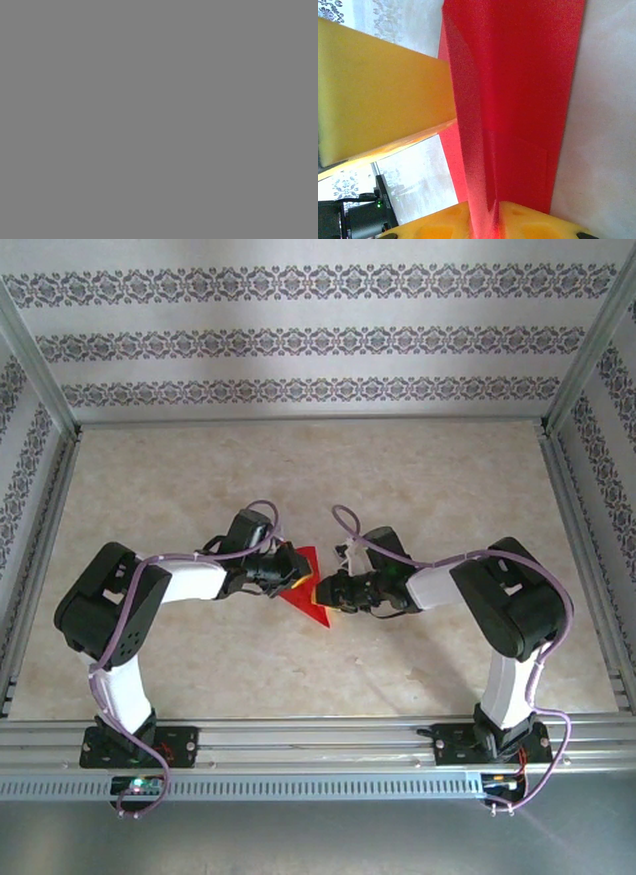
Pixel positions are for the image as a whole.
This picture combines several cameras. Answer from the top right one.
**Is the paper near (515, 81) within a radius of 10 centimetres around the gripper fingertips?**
Yes.

